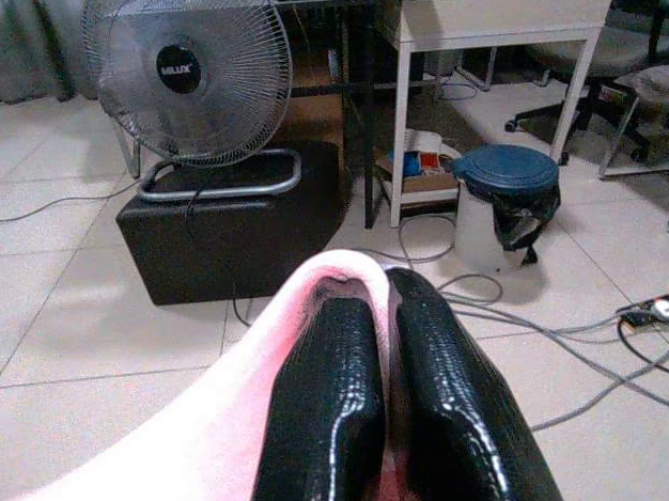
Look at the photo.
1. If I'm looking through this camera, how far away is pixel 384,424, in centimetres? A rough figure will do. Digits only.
6
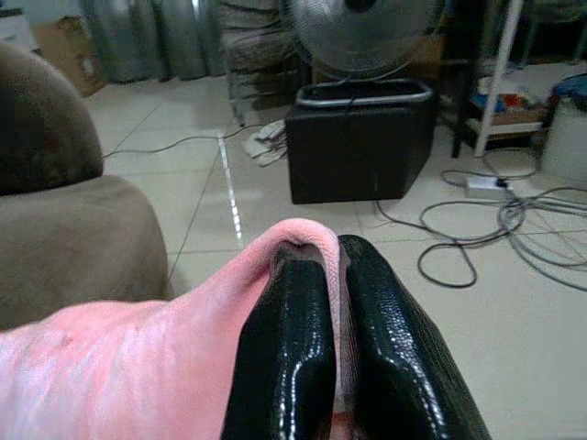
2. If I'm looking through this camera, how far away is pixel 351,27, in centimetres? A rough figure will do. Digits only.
97
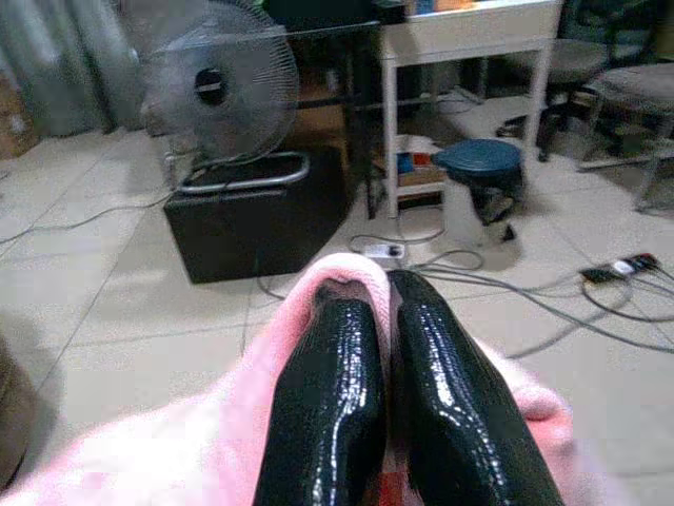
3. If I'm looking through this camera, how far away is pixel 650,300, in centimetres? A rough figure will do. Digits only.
110
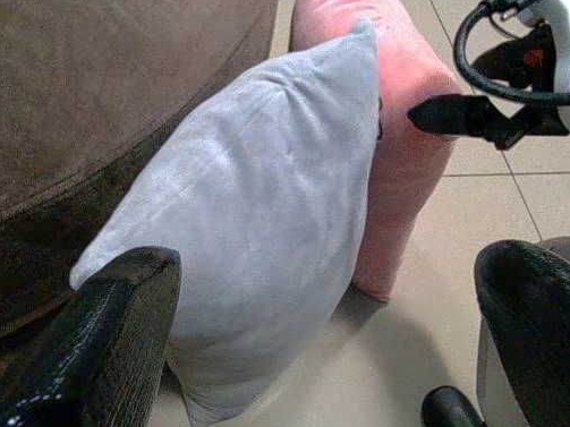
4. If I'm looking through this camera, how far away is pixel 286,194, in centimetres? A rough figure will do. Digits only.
30
